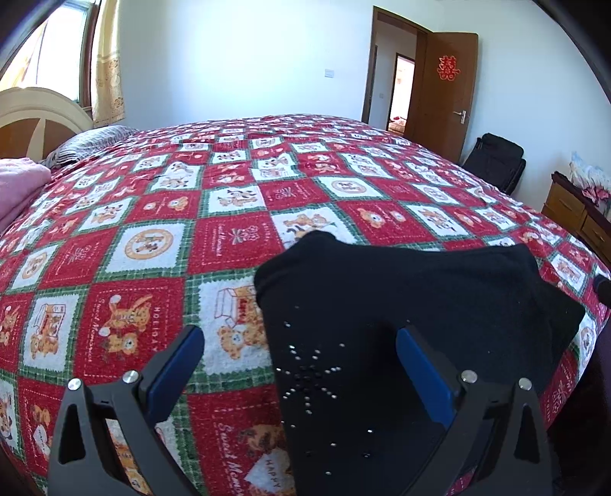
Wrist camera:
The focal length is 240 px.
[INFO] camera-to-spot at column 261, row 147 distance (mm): 523
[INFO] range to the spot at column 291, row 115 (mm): 1283
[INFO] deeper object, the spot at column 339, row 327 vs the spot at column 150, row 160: spot at column 150, row 160
